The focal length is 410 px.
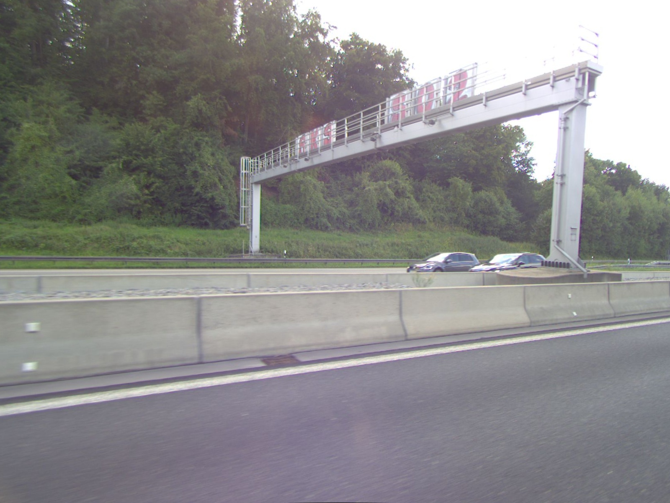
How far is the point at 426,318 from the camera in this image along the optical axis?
765 centimetres

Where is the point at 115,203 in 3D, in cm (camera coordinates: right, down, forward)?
(-2112, -441, 4015)

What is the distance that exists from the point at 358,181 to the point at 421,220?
1132 centimetres

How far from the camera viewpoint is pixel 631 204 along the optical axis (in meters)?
78.5

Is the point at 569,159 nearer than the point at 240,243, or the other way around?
the point at 569,159

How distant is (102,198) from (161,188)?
5192mm

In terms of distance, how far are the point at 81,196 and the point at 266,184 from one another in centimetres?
2120

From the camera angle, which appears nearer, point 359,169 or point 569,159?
point 569,159

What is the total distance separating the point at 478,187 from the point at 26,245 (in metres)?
73.0

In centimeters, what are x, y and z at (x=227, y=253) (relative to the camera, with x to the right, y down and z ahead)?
(-878, 16, 3387)

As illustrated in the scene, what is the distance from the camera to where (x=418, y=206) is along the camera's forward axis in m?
60.4

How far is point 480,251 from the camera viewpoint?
5398 cm

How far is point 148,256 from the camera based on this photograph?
28912mm

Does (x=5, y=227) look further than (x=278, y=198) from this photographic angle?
No

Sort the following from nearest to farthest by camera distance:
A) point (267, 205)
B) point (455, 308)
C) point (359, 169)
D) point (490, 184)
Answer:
point (455, 308) → point (267, 205) → point (359, 169) → point (490, 184)

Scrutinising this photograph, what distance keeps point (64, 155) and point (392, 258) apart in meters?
32.5

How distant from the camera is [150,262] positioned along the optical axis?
2877 cm

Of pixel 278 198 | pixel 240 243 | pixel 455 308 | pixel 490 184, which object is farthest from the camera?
pixel 490 184

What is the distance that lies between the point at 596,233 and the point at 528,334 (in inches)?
3097

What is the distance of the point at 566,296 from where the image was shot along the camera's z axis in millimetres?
9998

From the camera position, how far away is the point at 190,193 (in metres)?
41.5

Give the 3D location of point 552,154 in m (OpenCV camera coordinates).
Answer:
(6.24, -2.68, 11.77)

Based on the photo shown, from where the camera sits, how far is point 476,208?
6547 cm
